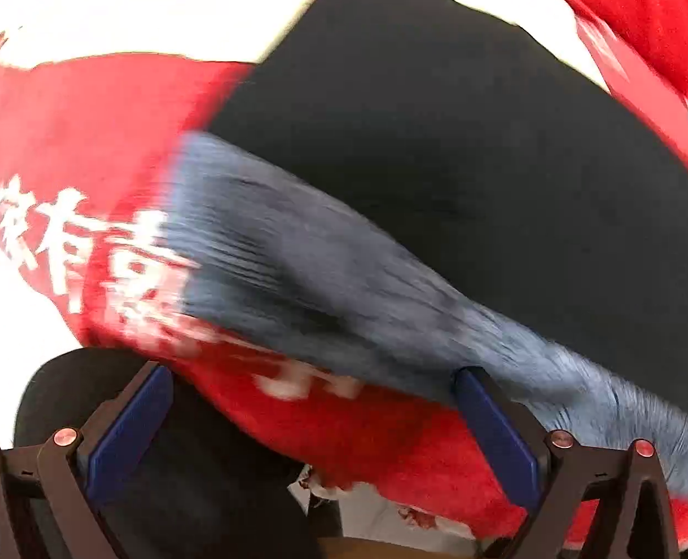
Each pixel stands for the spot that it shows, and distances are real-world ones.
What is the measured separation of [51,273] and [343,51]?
185mm

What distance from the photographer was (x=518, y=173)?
132mm

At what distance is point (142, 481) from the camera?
94 mm

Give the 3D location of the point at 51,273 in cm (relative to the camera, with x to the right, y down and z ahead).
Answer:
(-14.9, -0.1, 12.6)

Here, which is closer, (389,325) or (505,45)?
(389,325)

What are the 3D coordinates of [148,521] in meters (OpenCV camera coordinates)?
(-0.071, 0.094, 0.088)

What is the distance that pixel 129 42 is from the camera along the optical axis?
13.8 cm

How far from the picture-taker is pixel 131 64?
136mm

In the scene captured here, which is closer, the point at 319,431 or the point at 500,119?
the point at 319,431

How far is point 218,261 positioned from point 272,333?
32 mm

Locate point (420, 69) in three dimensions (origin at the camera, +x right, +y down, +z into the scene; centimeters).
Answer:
(3.9, -9.9, 13.7)

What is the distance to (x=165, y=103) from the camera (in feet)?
0.437

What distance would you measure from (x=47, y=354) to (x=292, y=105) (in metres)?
0.174

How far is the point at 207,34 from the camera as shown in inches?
5.60

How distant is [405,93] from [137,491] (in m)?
0.198

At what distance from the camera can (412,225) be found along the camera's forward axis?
0.404 feet

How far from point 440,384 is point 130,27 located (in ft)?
0.864

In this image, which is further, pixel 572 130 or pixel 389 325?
pixel 572 130

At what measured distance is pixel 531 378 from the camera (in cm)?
11.4

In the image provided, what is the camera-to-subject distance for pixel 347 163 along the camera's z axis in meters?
0.124

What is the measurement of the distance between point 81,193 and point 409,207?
158mm
